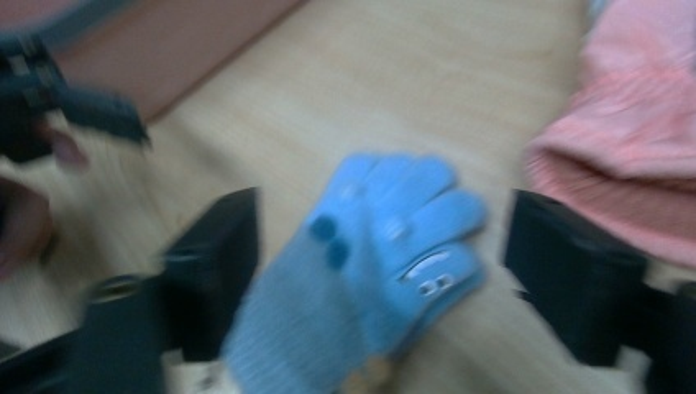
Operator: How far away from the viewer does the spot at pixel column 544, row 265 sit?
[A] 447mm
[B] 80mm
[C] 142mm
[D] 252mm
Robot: [B]
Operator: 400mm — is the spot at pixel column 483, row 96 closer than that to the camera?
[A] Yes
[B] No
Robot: [A]
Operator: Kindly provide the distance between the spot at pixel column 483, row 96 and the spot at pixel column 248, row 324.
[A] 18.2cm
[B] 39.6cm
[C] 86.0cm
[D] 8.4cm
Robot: [A]
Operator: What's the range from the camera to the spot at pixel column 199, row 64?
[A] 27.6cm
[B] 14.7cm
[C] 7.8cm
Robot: [A]
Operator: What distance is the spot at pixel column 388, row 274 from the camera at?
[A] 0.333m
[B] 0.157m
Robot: [B]
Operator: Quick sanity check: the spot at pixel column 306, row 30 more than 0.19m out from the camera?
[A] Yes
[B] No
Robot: [A]
